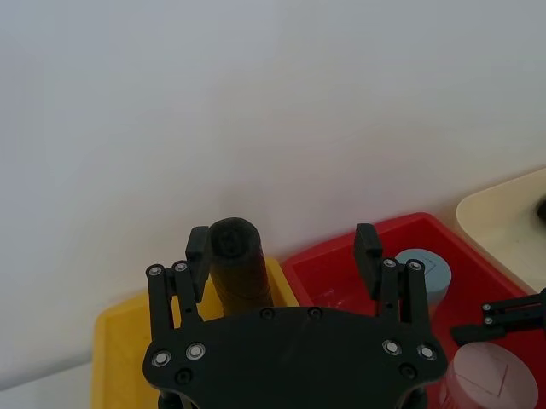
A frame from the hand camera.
What's the distance to point (54,83) from the camera position?
A) 1.92 metres
B) 0.41 metres
C) 0.89 metres
D) 0.19 metres
=> D
What's the depth of the garbage bag near (237,264) in this frame?
A) 0.13 metres
B) 0.23 metres
=> B
Estimate depth: point (246,141).
A) 0.15 metres
B) 0.26 metres
=> B
